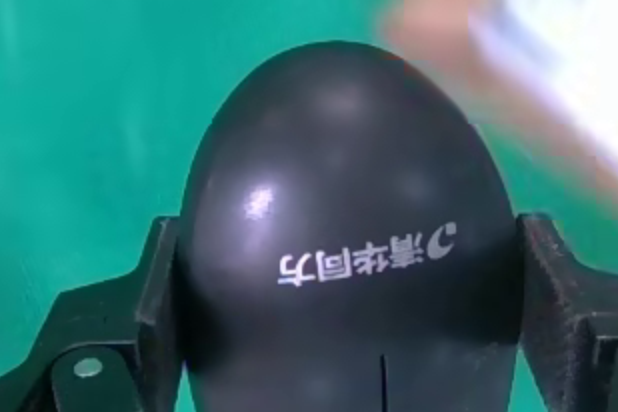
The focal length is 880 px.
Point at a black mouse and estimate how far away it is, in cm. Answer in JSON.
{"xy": [353, 341], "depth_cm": 13.5}
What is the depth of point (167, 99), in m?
0.233
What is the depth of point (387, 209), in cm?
13.1
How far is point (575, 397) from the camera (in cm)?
12.9
